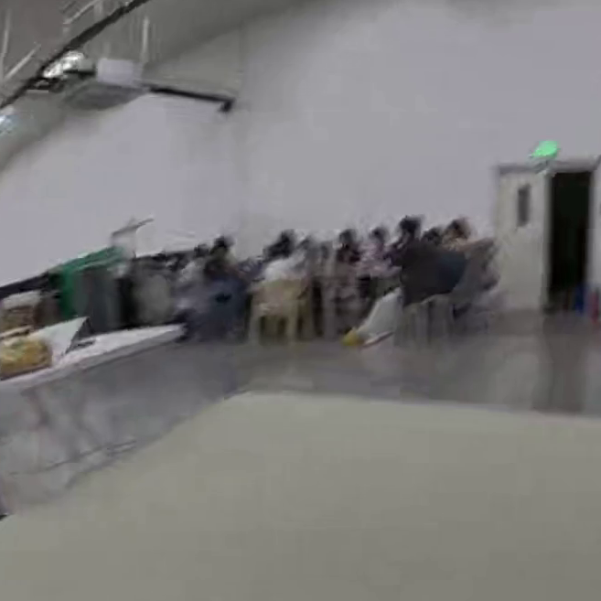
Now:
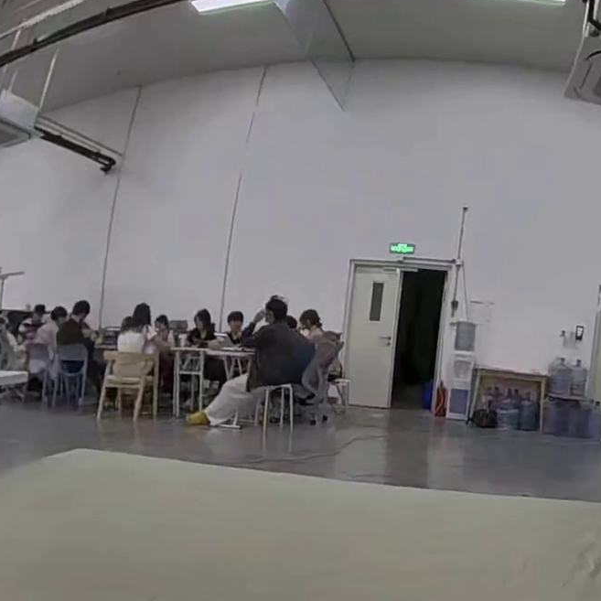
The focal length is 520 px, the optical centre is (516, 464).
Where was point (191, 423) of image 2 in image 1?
[347, 343]
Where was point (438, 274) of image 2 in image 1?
[584, 175]
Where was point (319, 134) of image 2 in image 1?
[441, 44]
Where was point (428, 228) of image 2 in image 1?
[569, 127]
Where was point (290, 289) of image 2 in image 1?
[428, 206]
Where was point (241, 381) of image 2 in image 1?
[393, 297]
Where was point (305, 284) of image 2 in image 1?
[448, 195]
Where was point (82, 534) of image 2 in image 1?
[262, 499]
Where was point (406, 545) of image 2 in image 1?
out of view
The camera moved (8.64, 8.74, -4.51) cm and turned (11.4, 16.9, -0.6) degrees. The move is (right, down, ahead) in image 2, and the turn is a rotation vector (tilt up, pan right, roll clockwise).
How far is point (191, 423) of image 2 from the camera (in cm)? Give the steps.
In image 1: (347, 343)
Lens distortion: too large to triangulate
Estimated depth ≈ 452.6 cm
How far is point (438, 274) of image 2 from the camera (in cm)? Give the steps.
In image 1: (584, 175)
Lens distortion: too large to triangulate
Estimated depth ≈ 715.3 cm
